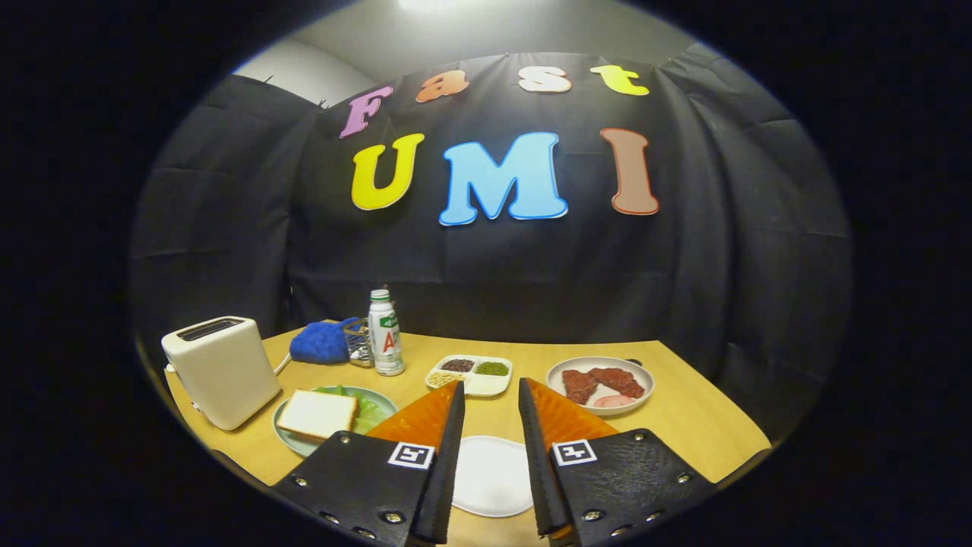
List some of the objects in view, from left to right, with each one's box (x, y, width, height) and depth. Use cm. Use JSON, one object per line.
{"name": "blue cloth", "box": [289, 318, 69, 46], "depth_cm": 47.1}
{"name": "green lettuce leaf", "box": [313, 385, 76, 47], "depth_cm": 28.2}
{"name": "colorful letter", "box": [352, 133, 72, 77], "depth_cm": 75.9}
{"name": "white bottle", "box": [368, 289, 36, 87], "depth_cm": 45.0}
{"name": "white plate", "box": [425, 355, 88, 41], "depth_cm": 43.2}
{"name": "colorful letter", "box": [439, 132, 129, 94], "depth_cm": 61.0}
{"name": "white plate", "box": [546, 356, 109, 60], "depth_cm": 42.3}
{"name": "brown meat piece", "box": [562, 369, 36, 36], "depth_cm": 37.7}
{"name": "brown meat piece", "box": [588, 368, 57, 30], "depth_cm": 37.4}
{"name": "colorful letter", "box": [601, 128, 59, 87], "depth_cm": 56.2}

